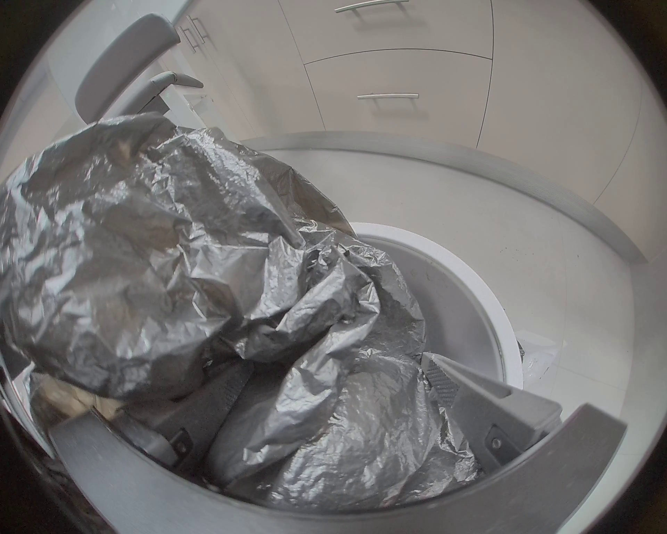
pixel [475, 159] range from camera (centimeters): 36.3
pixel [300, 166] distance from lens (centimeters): 64.1
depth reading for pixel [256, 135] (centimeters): 65.2
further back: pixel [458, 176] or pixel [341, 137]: pixel [341, 137]
